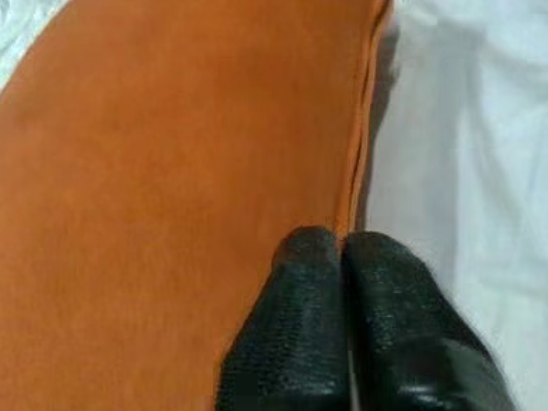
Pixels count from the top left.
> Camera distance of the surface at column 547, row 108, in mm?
276 mm.
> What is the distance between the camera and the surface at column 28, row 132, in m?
The surface at column 28, row 132 sits about 0.235 m away.
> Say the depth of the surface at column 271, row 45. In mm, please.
Approximately 236 mm.
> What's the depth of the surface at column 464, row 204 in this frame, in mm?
Around 259 mm.
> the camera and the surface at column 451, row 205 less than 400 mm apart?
yes
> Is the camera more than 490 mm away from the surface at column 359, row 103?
no
